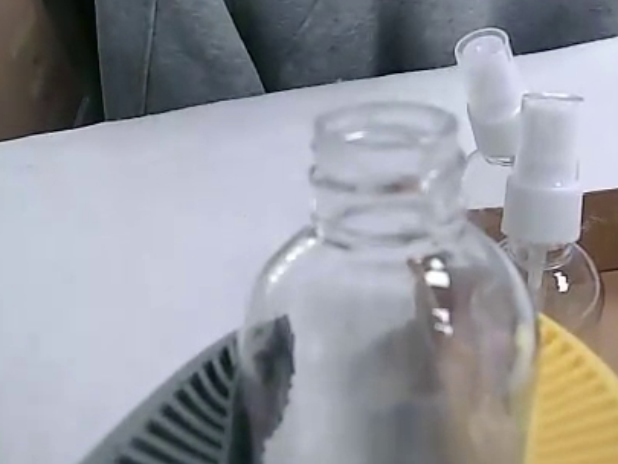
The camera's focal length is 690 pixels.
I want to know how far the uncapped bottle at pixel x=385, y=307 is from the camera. 12.0 centimetres.
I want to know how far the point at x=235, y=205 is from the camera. 40.9 centimetres.
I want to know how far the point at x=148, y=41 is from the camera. 53.0 centimetres.
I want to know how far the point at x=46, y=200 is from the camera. 45.3 centimetres.
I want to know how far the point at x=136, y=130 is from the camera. 49.6 centimetres.
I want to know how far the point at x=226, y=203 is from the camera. 41.1 centimetres.
